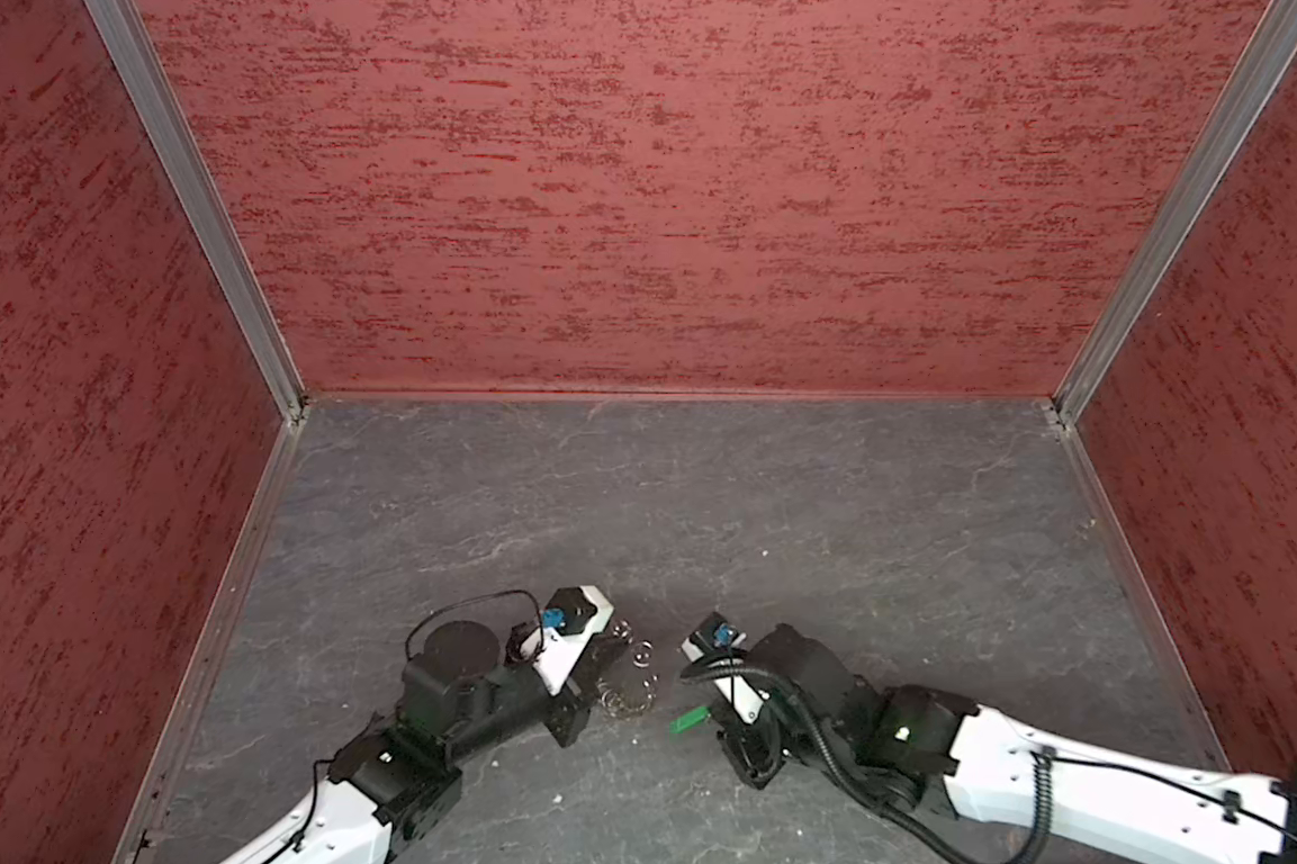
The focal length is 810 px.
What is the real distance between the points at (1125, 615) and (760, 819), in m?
0.543
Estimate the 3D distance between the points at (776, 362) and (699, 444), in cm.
17.8
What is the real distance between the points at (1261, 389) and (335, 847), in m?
1.014
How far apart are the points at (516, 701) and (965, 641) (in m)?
0.582
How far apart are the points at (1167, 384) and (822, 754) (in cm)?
79.1
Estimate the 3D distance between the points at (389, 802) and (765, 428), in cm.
78.5
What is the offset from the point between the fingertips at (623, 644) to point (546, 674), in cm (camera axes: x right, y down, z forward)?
-6.4, 0.9, -8.2
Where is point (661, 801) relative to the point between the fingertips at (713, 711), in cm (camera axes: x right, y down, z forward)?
-5.1, 10.9, 5.0
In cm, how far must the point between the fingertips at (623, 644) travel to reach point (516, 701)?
13.7
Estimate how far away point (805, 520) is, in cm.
110.6
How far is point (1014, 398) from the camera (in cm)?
124.8
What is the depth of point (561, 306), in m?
1.139
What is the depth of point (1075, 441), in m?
1.264
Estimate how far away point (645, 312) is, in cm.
114.5
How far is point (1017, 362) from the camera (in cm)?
122.7
